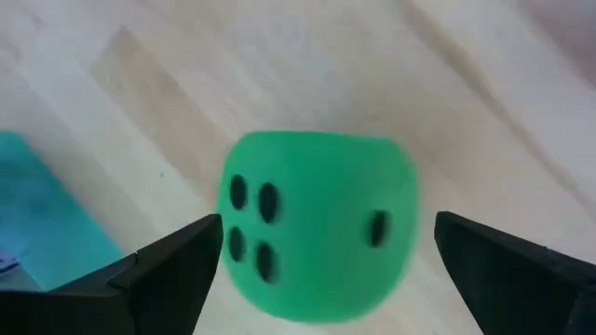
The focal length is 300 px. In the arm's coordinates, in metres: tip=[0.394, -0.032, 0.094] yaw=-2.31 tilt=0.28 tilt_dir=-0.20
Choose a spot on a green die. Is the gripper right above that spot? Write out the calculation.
Green die: at (318, 200)
Where the gripper would land: (328, 222)
Error right in the image: about -0.003 m
Error up in the image: about 0.008 m
Image right, in the arm's axes = (cos(yaw), sin(yaw)) = (cos(-2.31), sin(-2.31)) = (-0.674, -0.739)
Image up, in the arm's axes = (-sin(yaw), cos(yaw)) = (0.739, -0.674)
Move = error right * image right + error up * image up = -0.003 * (-0.674, -0.739) + 0.008 * (0.739, -0.674) = (0.008, -0.003) m
Goal = tip + move = (0.394, -0.032) + (0.008, -0.003) = (0.402, -0.035) m
Length of the move = sqrt(0.008^2 + (-0.003)^2) = 0.009 m
Lined up (within 0.02 m)? 0.009 < 0.02, so yes
